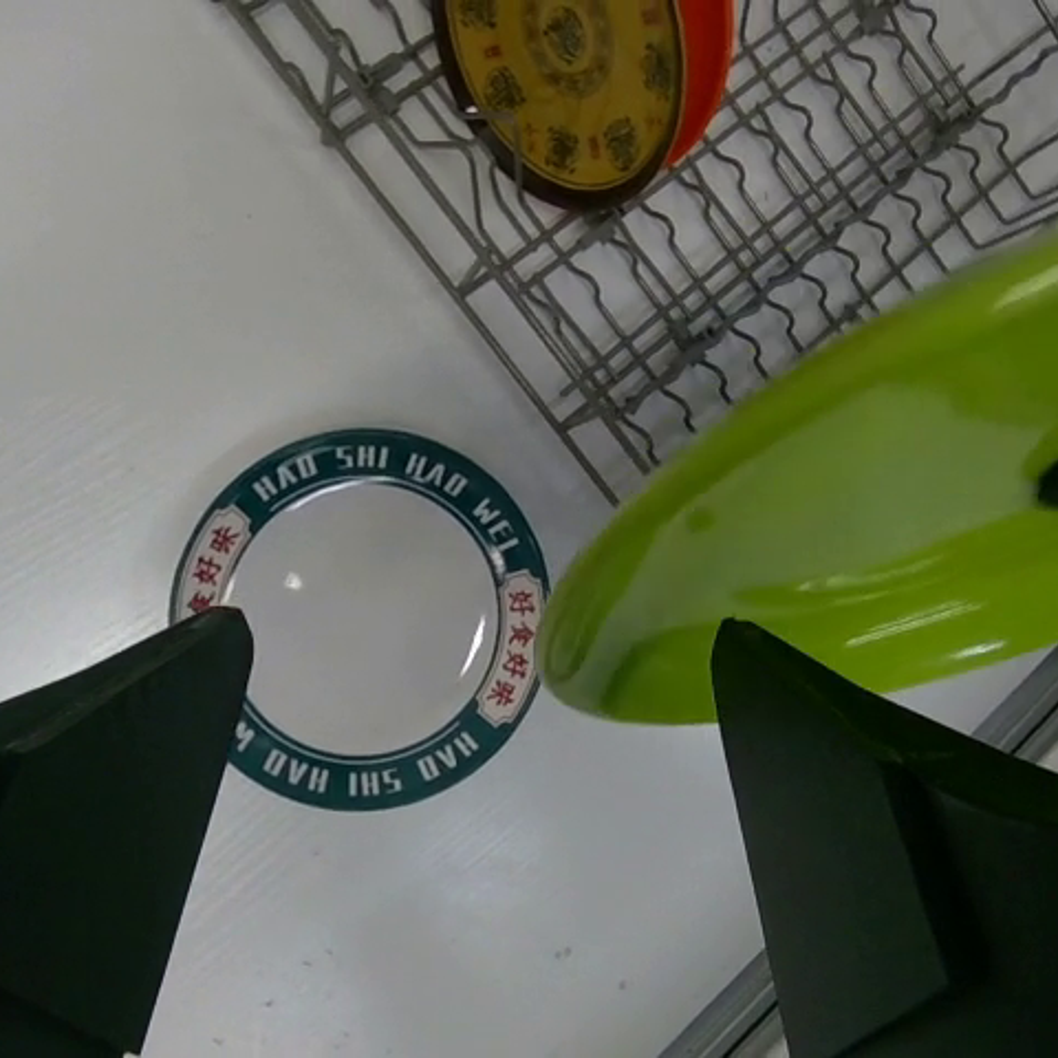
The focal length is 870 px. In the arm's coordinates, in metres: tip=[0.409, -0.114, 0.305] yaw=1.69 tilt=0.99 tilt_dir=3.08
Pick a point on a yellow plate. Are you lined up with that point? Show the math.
Yellow plate: pixel (569, 82)
Going straight down, the gripper lands at: (340, 617)
Gap right in the image ≈ 0.095 m
Gap up in the image ≈ 0.253 m
Image right, in the arm's axes = (cos(yaw), sin(yaw)) = (cos(1.69), sin(1.69)) = (-0.119, 0.993)
Image up, in the arm's axes = (-sin(yaw), cos(yaw)) = (-0.993, -0.119)
Move = gap right × image right + gap up × image up = 0.095 × (-0.119, 0.993) + 0.253 × (-0.993, -0.119) = (-0.263, 0.064) m
Goal = tip + move = (0.409, -0.114) + (-0.263, 0.064) = (0.146, -0.050) m
Length of the move = √((-0.263)² + 0.064²) = 0.271 m
Lined up (within 0.02 m)? 0.271 ≥ 0.02, so no
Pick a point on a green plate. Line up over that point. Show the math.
Green plate: pixel (858, 516)
Going straight down, the gripper lands at: (340, 617)
Gap right in the image ≈ 0.061 m
Gap up in the image ≈ 0.020 m
Image right, in the arm's axes = (cos(yaw), sin(yaw)) = (cos(1.69), sin(1.69)) = (-0.119, 0.993)
Image up, in the arm's axes = (-sin(yaw), cos(yaw)) = (-0.993, -0.119)
Move = gap right × image right + gap up × image up = 0.061 × (-0.119, 0.993) + 0.020 × (-0.993, -0.119) = (-0.027, 0.058) m
Goal = tip + move = (0.409, -0.114) + (-0.027, 0.058) = (0.382, -0.056) m
Length of the move = √((-0.027)² + 0.058²) = 0.064 m
Lined up already (within 0.02 m)? 0.064 ≥ 0.02, so no
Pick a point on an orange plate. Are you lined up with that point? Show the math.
Orange plate: pixel (708, 93)
Going straight down, the gripper lands at: (340, 617)
Gap right in the image ≈ 0.143 m
Gap up in the image ≈ 0.231 m
Image right, in the arm's axes = (cos(yaw), sin(yaw)) = (cos(1.69), sin(1.69)) = (-0.119, 0.993)
Image up, in the arm's axes = (-sin(yaw), cos(yaw)) = (-0.993, -0.119)
Move = gap right × image right + gap up × image up = 0.143 × (-0.119, 0.993) + 0.231 × (-0.993, -0.119) = (-0.246, 0.115) m
Goal = tip + move = (0.409, -0.114) + (-0.246, 0.115) = (0.163, 0.001) m
Length of the move = √((-0.246)² + 0.115²) = 0.272 m
Lined up (within 0.02 m)? 0.272 ≥ 0.02, so no
